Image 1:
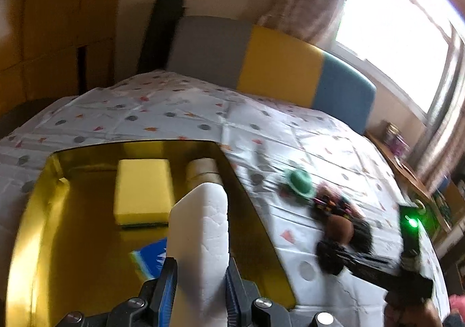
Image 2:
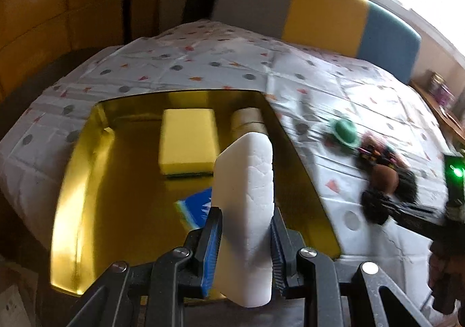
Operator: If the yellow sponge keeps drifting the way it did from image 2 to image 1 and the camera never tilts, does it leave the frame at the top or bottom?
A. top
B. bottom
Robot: B. bottom
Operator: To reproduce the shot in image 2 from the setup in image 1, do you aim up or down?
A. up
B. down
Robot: B. down
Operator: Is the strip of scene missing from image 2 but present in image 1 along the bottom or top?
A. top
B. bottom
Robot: A. top
